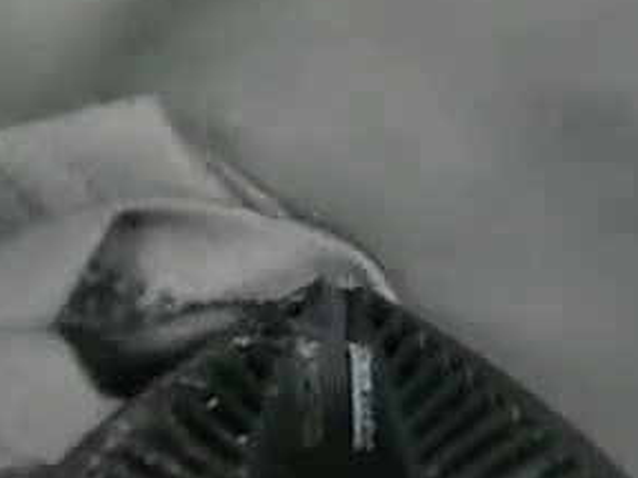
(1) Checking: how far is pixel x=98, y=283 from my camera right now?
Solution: about 0.121 m
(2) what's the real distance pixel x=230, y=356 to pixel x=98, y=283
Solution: about 0.019 m
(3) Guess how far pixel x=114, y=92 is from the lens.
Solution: about 0.116 m
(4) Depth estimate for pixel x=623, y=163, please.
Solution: about 0.119 m
